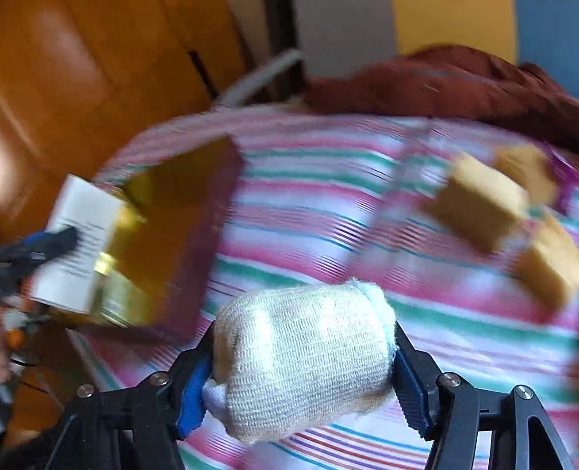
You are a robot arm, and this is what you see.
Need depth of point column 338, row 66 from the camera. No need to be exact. 82 cm
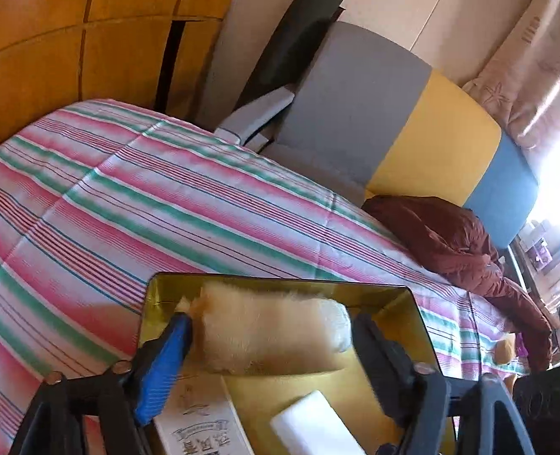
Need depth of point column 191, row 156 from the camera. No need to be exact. 36 cm
